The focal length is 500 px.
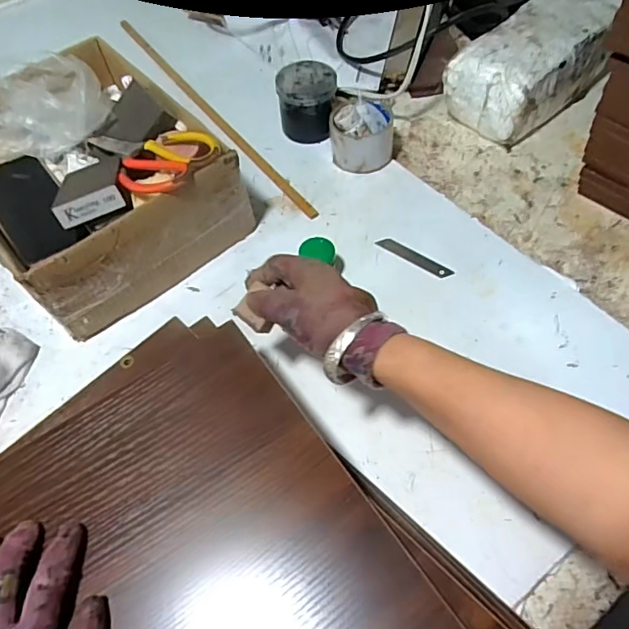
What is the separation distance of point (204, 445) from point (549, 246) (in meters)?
0.47

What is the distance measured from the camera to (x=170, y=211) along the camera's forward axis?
520 mm

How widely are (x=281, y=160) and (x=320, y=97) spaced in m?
0.10

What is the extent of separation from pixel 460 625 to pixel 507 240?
0.45m

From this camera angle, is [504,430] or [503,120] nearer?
[504,430]

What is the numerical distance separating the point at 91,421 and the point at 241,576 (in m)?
0.18

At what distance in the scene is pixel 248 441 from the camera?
1.295ft

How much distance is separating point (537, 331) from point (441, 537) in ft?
0.78

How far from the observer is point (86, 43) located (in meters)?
0.67

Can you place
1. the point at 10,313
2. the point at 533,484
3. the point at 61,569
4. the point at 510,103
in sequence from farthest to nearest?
1. the point at 510,103
2. the point at 10,313
3. the point at 61,569
4. the point at 533,484

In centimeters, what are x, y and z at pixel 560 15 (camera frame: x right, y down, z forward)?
(34.0, -41.3, 69.8)

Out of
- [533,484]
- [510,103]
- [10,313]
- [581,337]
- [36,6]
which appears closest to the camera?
[533,484]

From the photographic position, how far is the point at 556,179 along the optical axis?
679 mm

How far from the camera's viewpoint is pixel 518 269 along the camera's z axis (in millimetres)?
584

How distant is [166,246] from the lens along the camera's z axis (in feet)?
1.80

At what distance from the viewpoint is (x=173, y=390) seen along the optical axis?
42.8 cm

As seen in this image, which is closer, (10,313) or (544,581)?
(544,581)

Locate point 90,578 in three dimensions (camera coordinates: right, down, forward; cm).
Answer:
(-15.6, 18.4, 35.0)

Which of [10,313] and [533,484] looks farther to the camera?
[10,313]

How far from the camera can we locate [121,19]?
0.92m

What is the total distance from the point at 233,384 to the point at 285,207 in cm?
30.8

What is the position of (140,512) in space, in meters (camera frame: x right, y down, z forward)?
(-0.129, 0.147, 0.373)

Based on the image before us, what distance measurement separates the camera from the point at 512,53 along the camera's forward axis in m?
0.66
